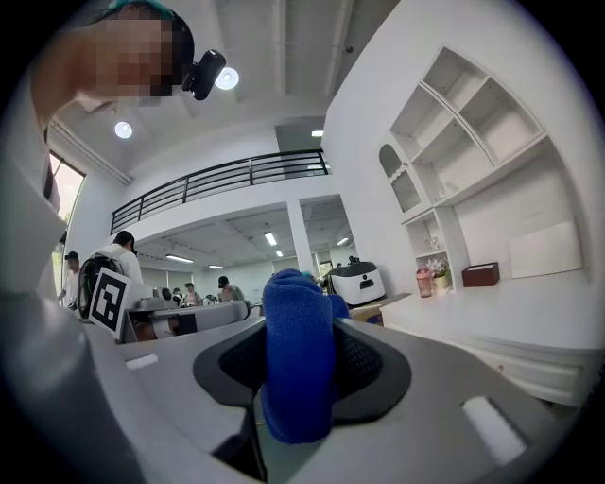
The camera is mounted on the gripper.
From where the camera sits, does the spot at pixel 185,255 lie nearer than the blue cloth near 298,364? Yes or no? No
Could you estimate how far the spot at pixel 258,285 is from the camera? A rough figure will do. About 5.3 metres
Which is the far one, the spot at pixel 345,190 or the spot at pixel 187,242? The spot at pixel 187,242
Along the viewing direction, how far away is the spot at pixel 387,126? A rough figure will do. About 1.0 metres
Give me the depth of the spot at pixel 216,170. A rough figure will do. About 2.6 metres
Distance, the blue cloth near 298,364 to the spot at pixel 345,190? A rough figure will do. About 2.5 metres
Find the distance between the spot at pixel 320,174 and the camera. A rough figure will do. About 2.7 metres
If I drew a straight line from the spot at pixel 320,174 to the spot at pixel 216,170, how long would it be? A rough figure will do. About 2.2 metres
